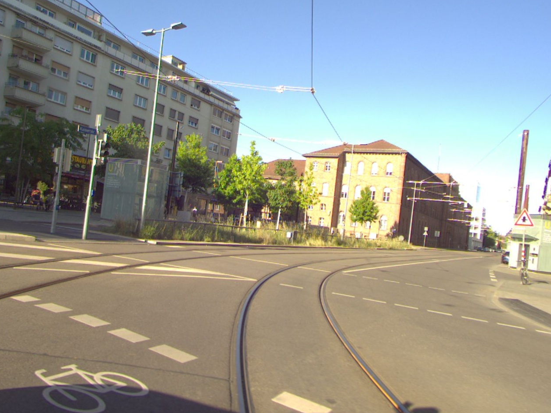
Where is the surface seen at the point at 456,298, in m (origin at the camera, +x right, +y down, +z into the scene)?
(5.32, 2.62, 13.25)

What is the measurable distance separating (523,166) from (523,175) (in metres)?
0.80

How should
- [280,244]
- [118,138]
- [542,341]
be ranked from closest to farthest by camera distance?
[542,341] → [280,244] → [118,138]

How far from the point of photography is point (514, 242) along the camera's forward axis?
3813 cm

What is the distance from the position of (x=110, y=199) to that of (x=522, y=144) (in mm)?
39285

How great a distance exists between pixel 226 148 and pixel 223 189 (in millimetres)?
24087

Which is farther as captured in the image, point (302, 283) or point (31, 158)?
point (31, 158)

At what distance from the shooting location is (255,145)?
27.1 metres

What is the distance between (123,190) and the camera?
29.4 metres

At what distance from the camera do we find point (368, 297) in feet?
35.3

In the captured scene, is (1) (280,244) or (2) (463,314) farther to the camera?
(1) (280,244)

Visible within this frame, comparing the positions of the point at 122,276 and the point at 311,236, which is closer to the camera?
the point at 122,276

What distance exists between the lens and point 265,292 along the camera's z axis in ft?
31.2

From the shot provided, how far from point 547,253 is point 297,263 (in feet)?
91.3

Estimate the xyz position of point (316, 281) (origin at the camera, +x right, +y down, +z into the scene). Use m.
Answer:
(1.16, 2.09, 12.60)

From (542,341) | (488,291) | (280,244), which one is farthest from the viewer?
(280,244)

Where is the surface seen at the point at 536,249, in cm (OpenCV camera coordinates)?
(2059, 335, 3604)

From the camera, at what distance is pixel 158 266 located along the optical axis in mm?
11612

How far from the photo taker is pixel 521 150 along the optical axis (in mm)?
44756

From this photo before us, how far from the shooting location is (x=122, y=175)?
96.8ft

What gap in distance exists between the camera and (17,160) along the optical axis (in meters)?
30.0

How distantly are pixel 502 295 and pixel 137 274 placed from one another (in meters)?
12.0

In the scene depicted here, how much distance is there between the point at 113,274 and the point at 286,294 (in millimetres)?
3827
